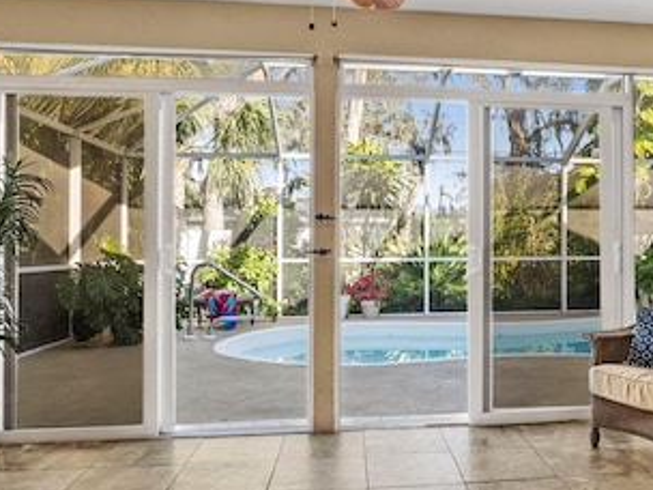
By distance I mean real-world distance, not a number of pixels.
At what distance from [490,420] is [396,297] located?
15.4 feet

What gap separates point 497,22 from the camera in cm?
416

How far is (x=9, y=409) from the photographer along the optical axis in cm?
432

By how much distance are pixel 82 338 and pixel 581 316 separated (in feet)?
10.1

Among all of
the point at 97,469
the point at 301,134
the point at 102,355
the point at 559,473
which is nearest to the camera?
the point at 559,473

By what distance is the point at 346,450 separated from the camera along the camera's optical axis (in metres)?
3.71

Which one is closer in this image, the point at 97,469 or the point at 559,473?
the point at 559,473

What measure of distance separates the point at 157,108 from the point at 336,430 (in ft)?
7.21

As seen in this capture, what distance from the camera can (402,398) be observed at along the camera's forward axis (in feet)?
16.0

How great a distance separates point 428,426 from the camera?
4.08m

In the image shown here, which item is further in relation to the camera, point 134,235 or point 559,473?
point 134,235

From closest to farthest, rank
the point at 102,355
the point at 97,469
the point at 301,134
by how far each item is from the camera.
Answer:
the point at 97,469, the point at 102,355, the point at 301,134

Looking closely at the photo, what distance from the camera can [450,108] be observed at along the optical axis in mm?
7894

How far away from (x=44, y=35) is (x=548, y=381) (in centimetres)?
369

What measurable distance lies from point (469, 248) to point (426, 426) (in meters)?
1.15

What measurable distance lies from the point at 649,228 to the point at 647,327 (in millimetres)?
1836

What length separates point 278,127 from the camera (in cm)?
777

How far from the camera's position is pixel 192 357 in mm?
6835

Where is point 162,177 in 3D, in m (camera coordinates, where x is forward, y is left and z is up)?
(4.24, 0.93, 0.39)

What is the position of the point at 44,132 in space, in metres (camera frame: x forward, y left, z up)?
(4.34, 1.60, 0.65)

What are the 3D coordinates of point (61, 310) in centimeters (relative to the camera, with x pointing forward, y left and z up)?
(427, 150, -40)

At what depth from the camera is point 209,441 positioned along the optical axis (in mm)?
4048
